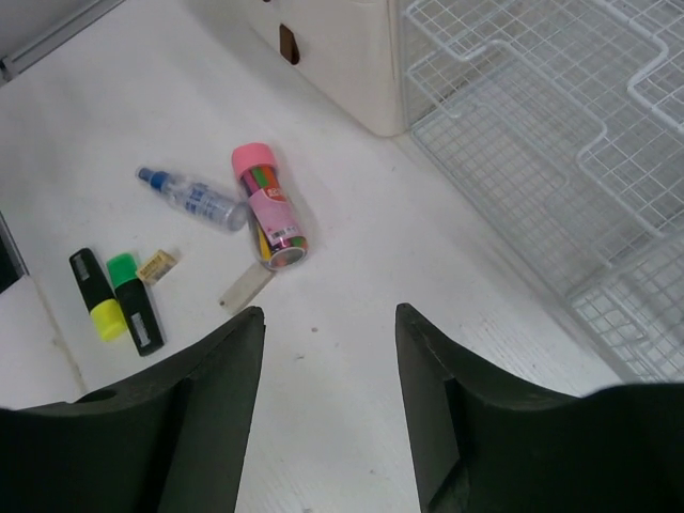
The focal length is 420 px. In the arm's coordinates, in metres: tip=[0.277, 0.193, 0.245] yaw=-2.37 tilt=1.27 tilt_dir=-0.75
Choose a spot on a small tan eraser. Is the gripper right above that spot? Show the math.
Small tan eraser: pixel (162, 262)
Going straight down, the gripper lands at: (377, 382)
Gap right in the image: about -0.201 m
Gap up in the image: about 0.113 m
Image right, in the arm's axes = (cos(yaw), sin(yaw)) = (cos(-2.37), sin(-2.37)) = (-0.717, -0.697)
Image up, in the arm's axes = (-sin(yaw), cos(yaw)) = (0.697, -0.717)
Move = gap right * image right + gap up * image up = -0.201 * (-0.717, -0.697) + 0.113 * (0.697, -0.717) = (0.223, 0.059) m
New position = tip + move = (0.277, 0.193) + (0.223, 0.059) = (0.500, 0.252) m
Distance to move = sqrt(0.223^2 + 0.059^2) = 0.231 m
Lined up (within 0.02 m)? 0.231 >= 0.02, so no
